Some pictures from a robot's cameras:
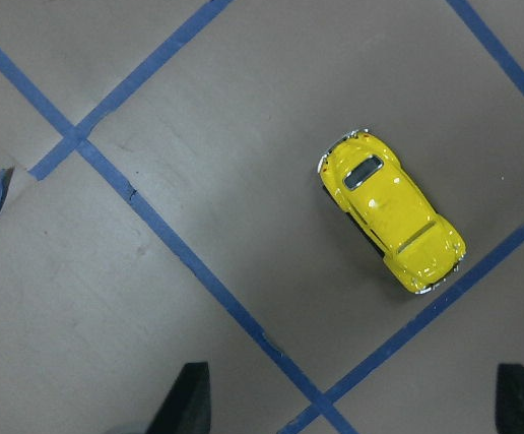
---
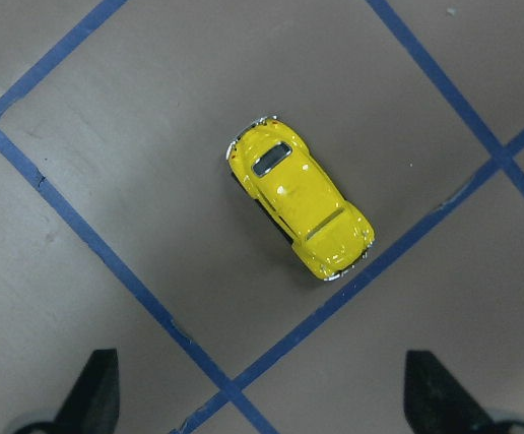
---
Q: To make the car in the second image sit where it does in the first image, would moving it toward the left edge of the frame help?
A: No
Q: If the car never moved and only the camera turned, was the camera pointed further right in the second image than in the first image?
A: Yes
